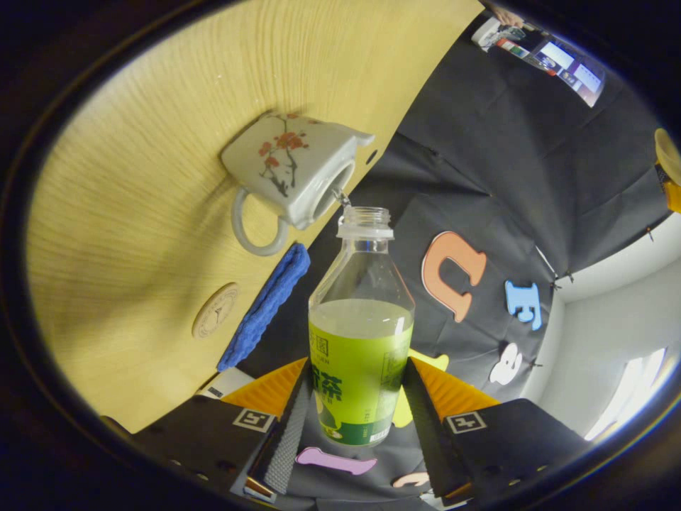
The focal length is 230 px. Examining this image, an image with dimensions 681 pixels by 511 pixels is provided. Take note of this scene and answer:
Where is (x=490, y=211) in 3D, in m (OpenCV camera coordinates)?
(0.770, -0.266, 0.980)

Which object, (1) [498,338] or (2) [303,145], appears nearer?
(2) [303,145]

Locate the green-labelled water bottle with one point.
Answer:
(361, 355)

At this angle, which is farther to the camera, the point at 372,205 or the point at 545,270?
the point at 545,270

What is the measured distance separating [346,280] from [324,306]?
1.9 cm

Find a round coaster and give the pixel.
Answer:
(216,310)

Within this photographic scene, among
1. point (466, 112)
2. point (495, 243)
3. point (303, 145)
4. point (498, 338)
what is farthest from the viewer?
point (495, 243)

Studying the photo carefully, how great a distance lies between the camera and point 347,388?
4.10 inches

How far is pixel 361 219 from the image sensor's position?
126 millimetres

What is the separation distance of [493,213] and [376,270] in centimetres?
119.0

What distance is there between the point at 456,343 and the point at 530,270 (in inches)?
29.89

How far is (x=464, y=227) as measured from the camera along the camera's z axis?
2.927 ft

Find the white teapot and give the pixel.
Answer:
[286, 167]

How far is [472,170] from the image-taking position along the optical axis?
0.913 meters

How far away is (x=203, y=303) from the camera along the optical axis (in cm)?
22.9

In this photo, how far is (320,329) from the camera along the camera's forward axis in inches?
4.39

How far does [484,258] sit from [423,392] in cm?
101.1

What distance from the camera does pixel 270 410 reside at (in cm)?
7.5

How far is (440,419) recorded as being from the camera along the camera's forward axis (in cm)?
6.2

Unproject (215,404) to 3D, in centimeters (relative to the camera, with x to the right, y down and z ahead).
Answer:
(-5.6, 7.0, 6.5)
